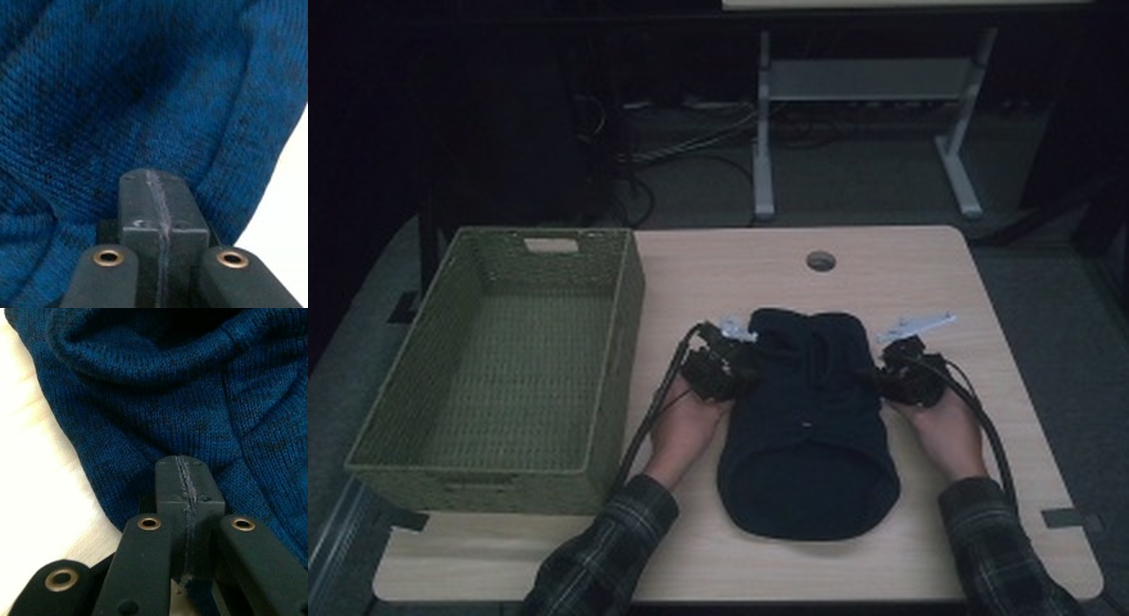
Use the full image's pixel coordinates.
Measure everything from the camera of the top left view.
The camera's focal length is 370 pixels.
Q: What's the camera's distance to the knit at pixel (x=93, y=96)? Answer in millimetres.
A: About 127 mm.
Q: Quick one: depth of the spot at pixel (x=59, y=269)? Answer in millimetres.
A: About 117 mm.
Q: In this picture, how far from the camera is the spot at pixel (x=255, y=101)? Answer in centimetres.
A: About 12.3 cm.
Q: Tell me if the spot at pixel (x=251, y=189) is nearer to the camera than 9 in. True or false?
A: True.
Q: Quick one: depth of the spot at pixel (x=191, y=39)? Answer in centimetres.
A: About 13.5 cm.
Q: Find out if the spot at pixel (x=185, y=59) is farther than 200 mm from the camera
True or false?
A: False.
